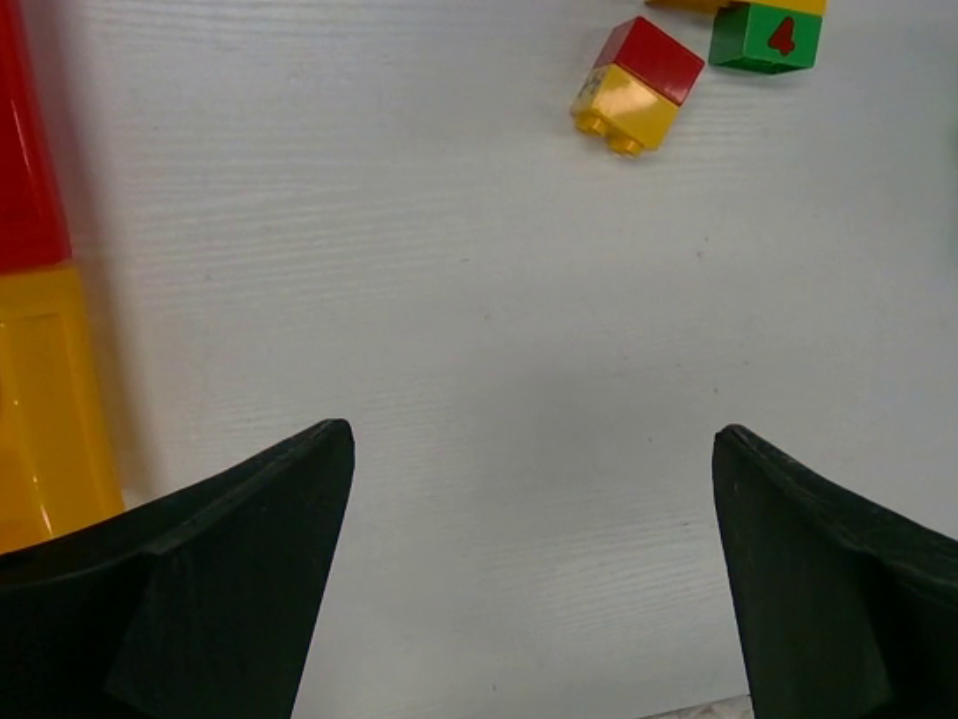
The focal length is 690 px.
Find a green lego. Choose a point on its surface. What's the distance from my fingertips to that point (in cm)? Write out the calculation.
Where the fingertips would meet: at (526, 437), depth ≈ 14.9 cm
Green lego: at (756, 39), depth ≈ 26.0 cm
Ahead = object depth − fingertip depth = 26.0 − 14.9 = 11.1 cm
Right of the fingertips ≈ 8.3 cm
Down from the fingertips ≈ -13.8 cm
Straight-line distance = √(ahead² + right² + down²) = √(11.1² + 8.3² + (-13.8)²) = 19.6 cm
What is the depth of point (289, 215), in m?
0.27
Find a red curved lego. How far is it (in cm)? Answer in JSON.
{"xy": [34, 241], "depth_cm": 22.2}
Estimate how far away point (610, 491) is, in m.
0.34
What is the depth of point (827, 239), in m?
0.33
